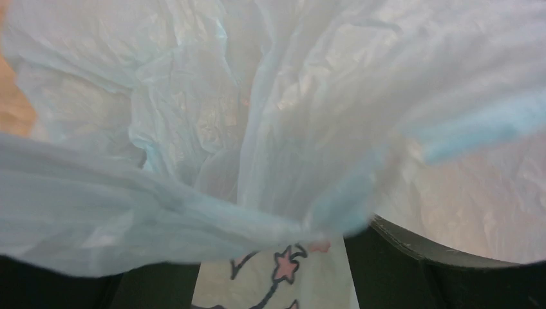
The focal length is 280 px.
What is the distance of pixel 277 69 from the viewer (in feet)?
0.75

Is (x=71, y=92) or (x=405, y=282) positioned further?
(x=71, y=92)

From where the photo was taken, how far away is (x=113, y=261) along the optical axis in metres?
0.07

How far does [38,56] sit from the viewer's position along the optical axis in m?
0.21

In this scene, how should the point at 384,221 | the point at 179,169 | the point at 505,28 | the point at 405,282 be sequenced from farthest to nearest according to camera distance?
the point at 505,28, the point at 179,169, the point at 384,221, the point at 405,282

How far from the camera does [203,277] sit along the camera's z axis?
0.19 m

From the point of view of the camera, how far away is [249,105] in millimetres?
219

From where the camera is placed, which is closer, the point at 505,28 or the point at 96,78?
the point at 96,78

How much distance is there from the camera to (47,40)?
213 mm

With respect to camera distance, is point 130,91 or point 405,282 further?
point 130,91

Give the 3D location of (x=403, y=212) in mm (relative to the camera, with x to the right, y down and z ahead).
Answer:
(102, 44, 227)

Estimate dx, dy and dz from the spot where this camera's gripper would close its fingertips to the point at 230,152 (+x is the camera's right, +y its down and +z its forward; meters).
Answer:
(-0.034, -0.031, 0.062)

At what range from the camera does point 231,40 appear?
0.766ft

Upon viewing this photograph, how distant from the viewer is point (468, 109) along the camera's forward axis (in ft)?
0.84

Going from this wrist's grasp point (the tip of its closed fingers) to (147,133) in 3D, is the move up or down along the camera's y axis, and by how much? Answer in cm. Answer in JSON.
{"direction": "up", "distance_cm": 4.5}

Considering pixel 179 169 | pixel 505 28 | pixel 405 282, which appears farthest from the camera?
pixel 505 28

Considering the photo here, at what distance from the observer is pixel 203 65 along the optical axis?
22.7 centimetres

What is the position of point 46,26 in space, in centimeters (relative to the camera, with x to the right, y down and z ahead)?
(-18.1, -10.3, 21.6)

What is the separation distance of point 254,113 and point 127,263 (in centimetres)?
16.3

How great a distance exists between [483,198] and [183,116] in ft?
0.86

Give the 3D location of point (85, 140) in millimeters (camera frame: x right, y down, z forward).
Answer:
(-142, -14, 204)

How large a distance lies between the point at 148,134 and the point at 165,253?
0.14 m

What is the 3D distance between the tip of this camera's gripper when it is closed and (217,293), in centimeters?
8.2

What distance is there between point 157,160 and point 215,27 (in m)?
0.12

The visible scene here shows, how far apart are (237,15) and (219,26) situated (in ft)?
0.06

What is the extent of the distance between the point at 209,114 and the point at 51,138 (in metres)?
0.12

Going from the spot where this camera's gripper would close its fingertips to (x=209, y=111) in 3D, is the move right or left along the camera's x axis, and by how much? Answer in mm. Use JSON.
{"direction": "left", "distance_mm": 52}
